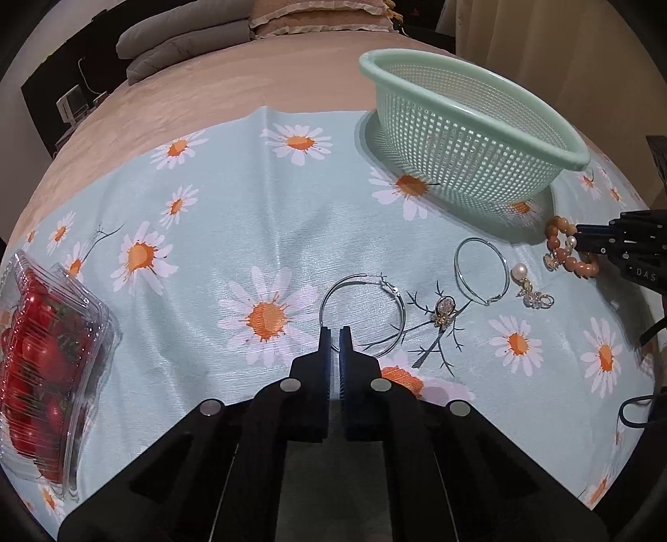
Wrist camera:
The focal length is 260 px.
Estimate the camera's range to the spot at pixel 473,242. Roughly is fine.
15 cm.
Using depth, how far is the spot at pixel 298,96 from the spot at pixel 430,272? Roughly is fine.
26 cm.
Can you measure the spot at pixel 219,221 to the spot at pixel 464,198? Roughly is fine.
17 cm.
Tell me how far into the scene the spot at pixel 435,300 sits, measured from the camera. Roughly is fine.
13 cm.
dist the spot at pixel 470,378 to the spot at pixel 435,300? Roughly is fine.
5 cm.
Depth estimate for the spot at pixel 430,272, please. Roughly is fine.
14 cm.
